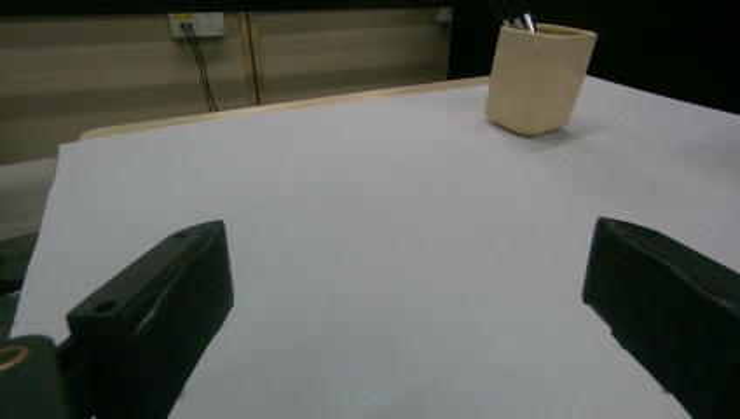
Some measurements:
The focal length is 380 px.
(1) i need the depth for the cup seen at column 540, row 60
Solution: 38.7 cm
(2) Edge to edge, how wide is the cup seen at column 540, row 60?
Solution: 9.8 cm
